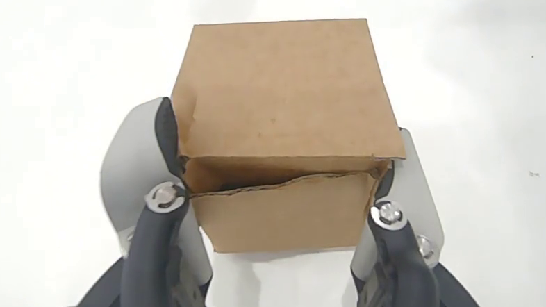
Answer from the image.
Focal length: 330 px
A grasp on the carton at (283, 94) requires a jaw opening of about 7.3 centimeters.
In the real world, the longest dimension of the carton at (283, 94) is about 10.6 centimeters.
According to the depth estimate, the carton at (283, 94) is 12.4 centimeters from the camera.
